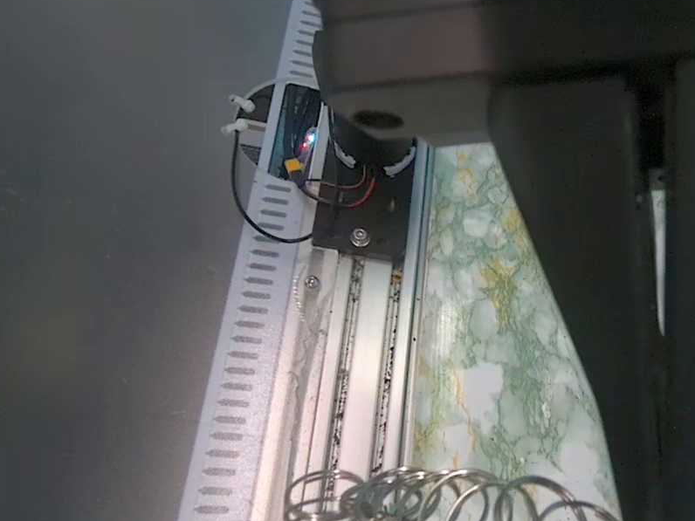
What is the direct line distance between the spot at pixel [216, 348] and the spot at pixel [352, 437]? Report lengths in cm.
around 11.0 centimeters

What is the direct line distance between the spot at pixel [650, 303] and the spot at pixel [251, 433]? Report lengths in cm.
around 38.7 centimeters

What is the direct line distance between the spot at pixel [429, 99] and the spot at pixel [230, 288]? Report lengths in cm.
around 40.5 centimeters

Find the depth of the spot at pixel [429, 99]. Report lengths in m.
around 0.093 meters

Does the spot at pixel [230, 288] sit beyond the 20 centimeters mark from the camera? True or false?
true

